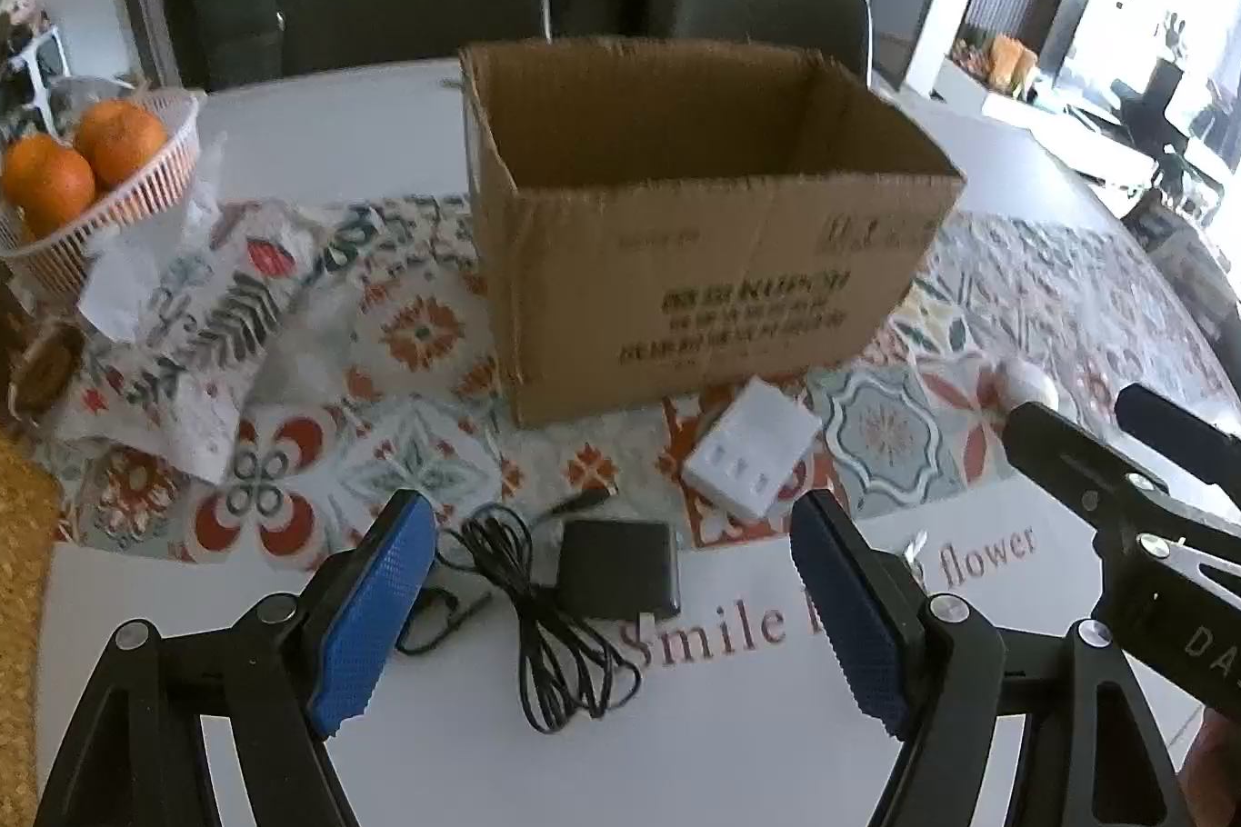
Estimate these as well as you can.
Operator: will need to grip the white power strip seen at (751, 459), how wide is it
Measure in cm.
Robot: I'd estimate 5.1 cm.
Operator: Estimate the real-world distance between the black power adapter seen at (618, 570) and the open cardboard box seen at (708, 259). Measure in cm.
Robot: Close to 13.6 cm.
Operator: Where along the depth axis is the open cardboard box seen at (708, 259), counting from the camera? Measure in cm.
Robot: Looks like 22.4 cm.
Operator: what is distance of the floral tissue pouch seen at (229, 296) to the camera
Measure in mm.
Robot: About 266 mm.
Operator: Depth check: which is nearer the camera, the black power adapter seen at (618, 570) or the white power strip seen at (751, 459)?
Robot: The black power adapter, it seems.
